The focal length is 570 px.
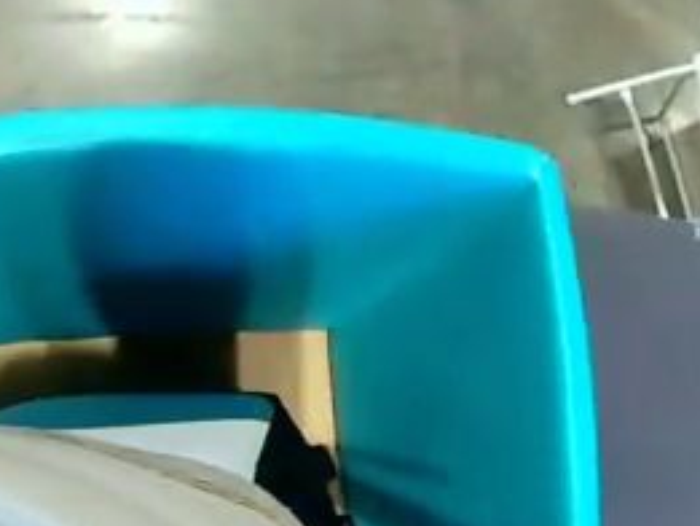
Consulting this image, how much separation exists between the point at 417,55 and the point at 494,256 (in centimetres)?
129.6

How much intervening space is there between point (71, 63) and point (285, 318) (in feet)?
3.453

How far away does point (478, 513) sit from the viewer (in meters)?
0.132

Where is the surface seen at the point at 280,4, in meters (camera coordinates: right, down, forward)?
(-0.157, -0.605, 1.204)

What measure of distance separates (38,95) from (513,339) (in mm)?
1118

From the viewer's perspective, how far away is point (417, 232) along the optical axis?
0.447 feet

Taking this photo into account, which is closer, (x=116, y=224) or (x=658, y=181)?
(x=116, y=224)

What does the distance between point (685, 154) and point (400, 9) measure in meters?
1.122

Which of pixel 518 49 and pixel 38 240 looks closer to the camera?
pixel 38 240

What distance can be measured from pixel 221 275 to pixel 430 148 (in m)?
0.073

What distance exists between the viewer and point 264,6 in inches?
46.73

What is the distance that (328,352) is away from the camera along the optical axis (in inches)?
9.06

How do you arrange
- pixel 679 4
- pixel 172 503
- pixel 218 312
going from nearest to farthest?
1. pixel 172 503
2. pixel 218 312
3. pixel 679 4

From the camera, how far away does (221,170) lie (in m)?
0.096

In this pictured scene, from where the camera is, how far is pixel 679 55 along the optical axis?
1.859 metres

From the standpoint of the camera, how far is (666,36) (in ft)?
6.081

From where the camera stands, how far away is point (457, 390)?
143mm

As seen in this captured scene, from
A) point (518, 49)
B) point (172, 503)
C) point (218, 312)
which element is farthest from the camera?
point (518, 49)

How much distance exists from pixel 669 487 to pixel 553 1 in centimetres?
168.3

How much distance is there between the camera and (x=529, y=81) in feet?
4.723

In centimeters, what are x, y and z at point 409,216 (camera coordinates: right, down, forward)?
(1.3, -1.1, 12.7)

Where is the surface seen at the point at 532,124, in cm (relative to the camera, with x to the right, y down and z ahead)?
(46.8, -37.6, 140.1)

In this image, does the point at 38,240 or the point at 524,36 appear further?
the point at 524,36
